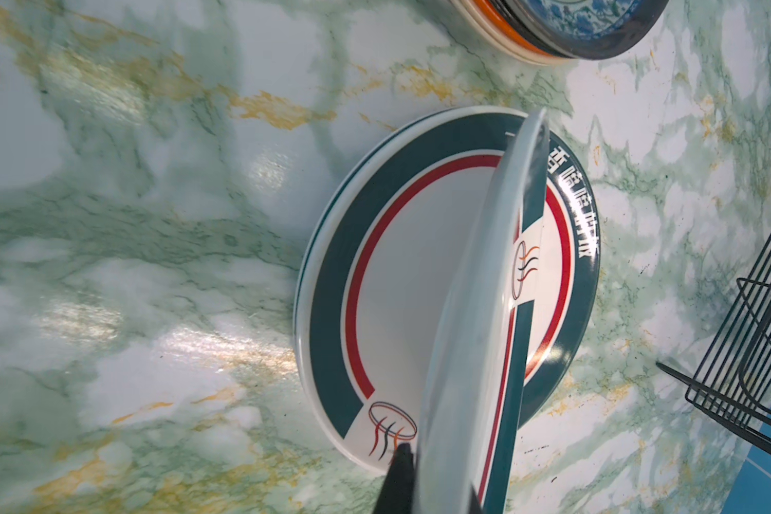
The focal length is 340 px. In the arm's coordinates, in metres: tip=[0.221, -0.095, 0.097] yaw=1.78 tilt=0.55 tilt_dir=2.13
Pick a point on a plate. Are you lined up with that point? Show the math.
Plate: pixel (363, 320)
Where the gripper would land: (344, 353)
Offset right in the image ≈ 0.011 m
Offset up in the image ≈ 0.011 m
Image right, in the arm's axes = (cos(yaw), sin(yaw)) = (cos(1.78), sin(1.78)) = (-0.208, 0.978)
Image up, in the arm's axes = (-sin(yaw), cos(yaw)) = (-0.978, -0.208)
Move = offset right · image right + offset up · image up = 0.011 · (-0.208, 0.978) + 0.011 · (-0.978, -0.208) = (-0.013, 0.008) m
Goal = tip + move = (0.221, -0.095) + (-0.013, 0.008) = (0.208, -0.087) m
Length of the move = √((-0.013)² + 0.008²) = 0.015 m
Lined up (within 0.02 m)? 0.015 < 0.02, so yes
